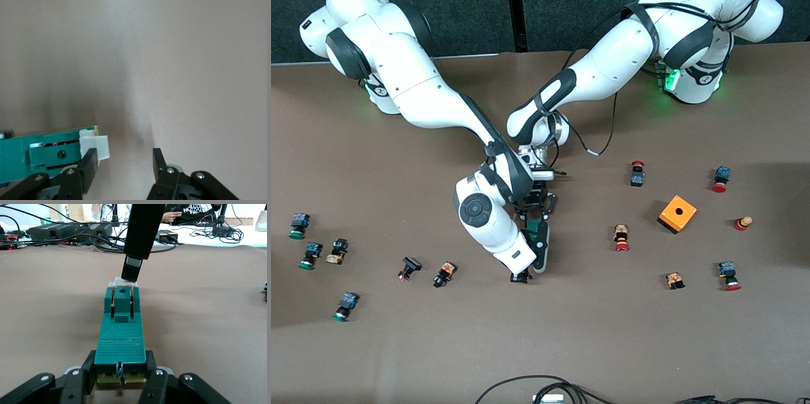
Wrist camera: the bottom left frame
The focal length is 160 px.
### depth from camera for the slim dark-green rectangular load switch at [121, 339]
Approximately 0.154 m.

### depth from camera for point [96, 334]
Approximately 0.203 m.

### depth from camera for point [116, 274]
Approximately 0.365 m.

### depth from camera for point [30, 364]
Approximately 0.166 m.

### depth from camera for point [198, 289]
Approximately 0.303 m.

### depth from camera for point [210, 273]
Approximately 0.368 m.

